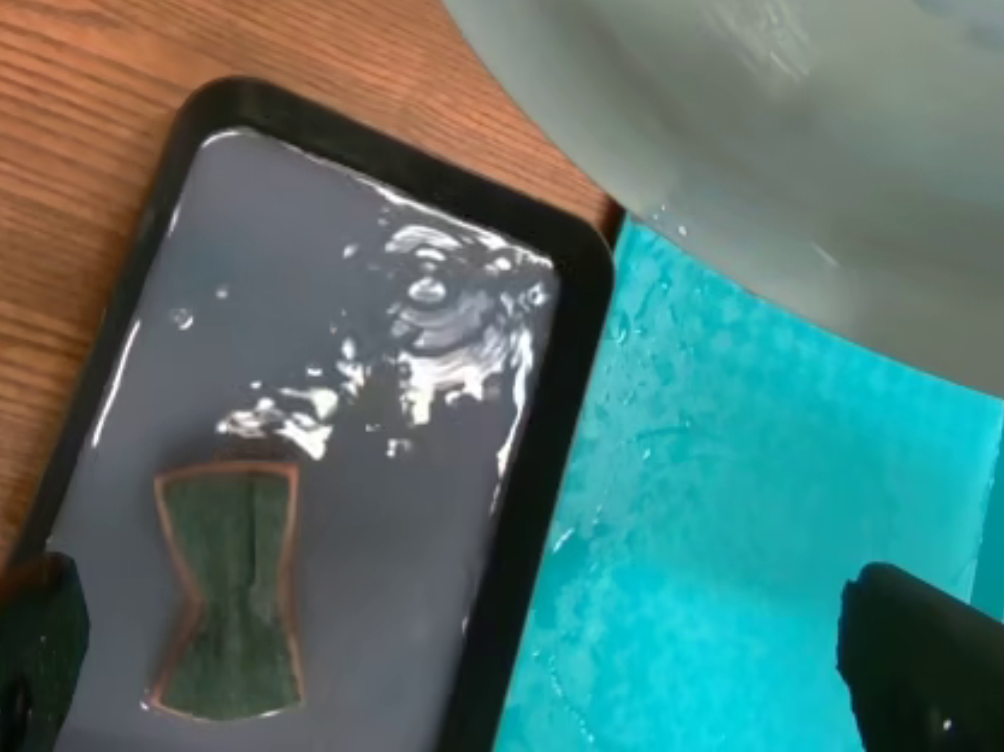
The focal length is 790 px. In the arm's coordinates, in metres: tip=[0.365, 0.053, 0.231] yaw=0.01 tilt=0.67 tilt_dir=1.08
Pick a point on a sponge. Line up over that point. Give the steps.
Sponge: at (229, 678)
Going straight down, the gripper lands at: (263, 472)
Gap right in the image ≈ -0.009 m
Gap up in the image ≈ -0.075 m
Image right, in the arm's axes = (cos(yaw), sin(yaw)) = (cos(0.01), sin(0.01)) = (1.000, 0.010)
Image up, in the arm's axes = (-sin(yaw), cos(yaw)) = (-0.010, 1.000)
Move = gap right × image right + gap up × image up = -0.009 × (1.000, 0.010) + (-0.075) × (-0.010, 1.000) = (-0.008, -0.075) m
Target = tip + move = (0.365, 0.053) + (-0.008, -0.075) = (0.357, -0.022) m
Distance to move = √((-0.008)² + (-0.075)²) = 0.075 m
Lined up to begin with (within 0.02 m)? 0.075 ≥ 0.02, so no
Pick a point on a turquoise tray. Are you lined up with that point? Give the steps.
Turquoise tray: at (786, 461)
Going straight down, the gripper lands at: (263, 472)
Gap right in the image ≈ 0.265 m
Gap up in the image ≈ -0.001 m
Image right, in the arm's axes = (cos(yaw), sin(yaw)) = (cos(0.01), sin(0.01)) = (1.000, 0.010)
Image up, in the arm's axes = (-sin(yaw), cos(yaw)) = (-0.010, 1.000)
Move = gap right × image right + gap up × image up = 0.265 × (1.000, 0.010) + (-0.001) × (-0.010, 1.000) = (0.265, 0.002) m
Target = tip + move = (0.365, 0.053) + (0.265, 0.002) = (0.630, 0.055) m
Distance to move = √(0.265² + 0.002²) = 0.265 m
Lined up (within 0.02 m)? 0.265 ≥ 0.02, so no
